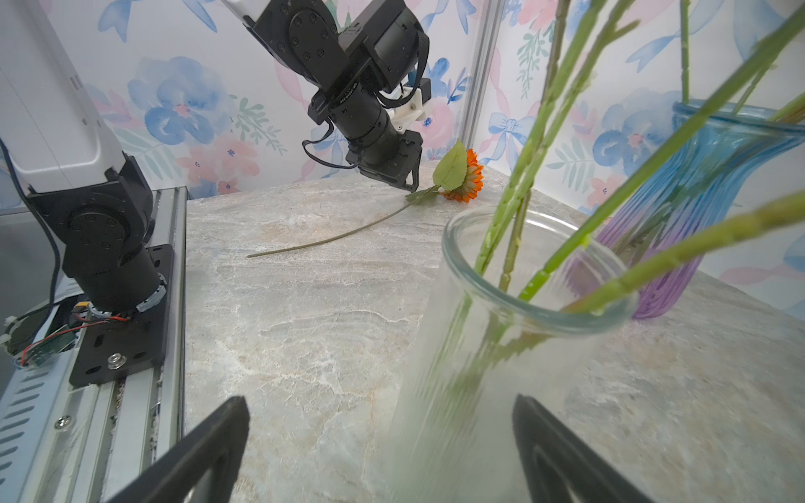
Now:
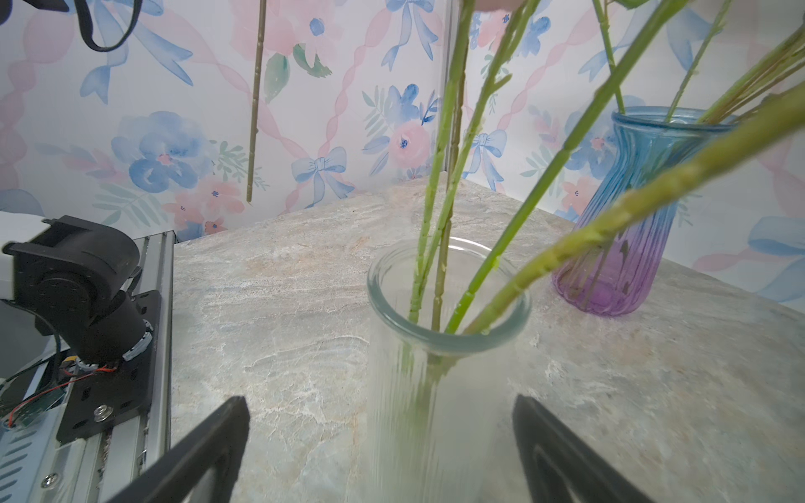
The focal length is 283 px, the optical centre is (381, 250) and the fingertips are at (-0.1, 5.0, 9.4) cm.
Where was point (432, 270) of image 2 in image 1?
[502, 244]
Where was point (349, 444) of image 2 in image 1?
[367, 418]
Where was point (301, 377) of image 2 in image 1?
[318, 346]
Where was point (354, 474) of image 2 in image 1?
[372, 448]
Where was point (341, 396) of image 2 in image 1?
[359, 369]
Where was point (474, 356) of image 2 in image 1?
[568, 338]
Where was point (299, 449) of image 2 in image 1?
[315, 417]
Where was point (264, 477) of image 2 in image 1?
[280, 442]
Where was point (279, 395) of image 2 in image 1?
[295, 362]
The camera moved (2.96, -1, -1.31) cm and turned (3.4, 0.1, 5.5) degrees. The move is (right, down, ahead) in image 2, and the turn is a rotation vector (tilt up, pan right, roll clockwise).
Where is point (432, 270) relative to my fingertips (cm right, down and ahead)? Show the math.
Same point in image 1: (502, 244)
Lens distortion: small
Corrected for the turn = (502, 244) rotated by (-3.4, -0.1, -5.5) degrees = (501, 249)
Disparity in x = 501 − 432 = 69 px
Pixels from centre = 501 − 381 = 120 px
Depth = (focal length × move right − pixels from centre × move ahead) ÷ disparity = (283 × 2.96 − 120 × (-1.31)) ÷ 69 = (837.68 − (-157.2)) ÷ 69 = 994.88 ÷ 69 = 14.4 cm
Right of the camera = (x − centre x) × depth ÷ focal length = (432 − 381) × 14.4 ÷ 283 = 2.6 cm
Down from the camera = (y − centre y) × depth ÷ focal length = (270 − 250) × 14.4 ÷ 283 = 1.0 cm
From the fingertips = (right, down, depth) − fingertips = (2.6, 1.0, 14.4) − (-0.1, 5.0, 9.4) = (2.7, -4.0, 5.0) cm
Between the fingers? no
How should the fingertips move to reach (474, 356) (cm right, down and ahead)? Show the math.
Same point in image 1: (568, 338)
Lens distortion: small
Corrected for the turn = (568, 338) rotated by (-3.4, -0.1, -5.5) degrees = (579, 338)
Disparity in x = 579 − 474 = 105 px
Pixels from centre = 579 − 381 = 198 px
Depth = (focal length × move right − pixels from centre × move ahead) ÷ disparity = (283 × 2.96 − 198 × (-1.31)) ÷ 105 = (837.68 − (-259.38)) ÷ 105 = 1097.06 ÷ 105 = 10.4 cm
Right of the camera ≈ 3.5 cm
Down from the camera ≈ 3.7 cm
From the fingertips = (right, down, depth) − fingertips = (3.5, 3.7, 10.4) − (-0.1, 5.0, 9.4) = (3.6, -1.3, 1.0) cm
Between the fingers? no
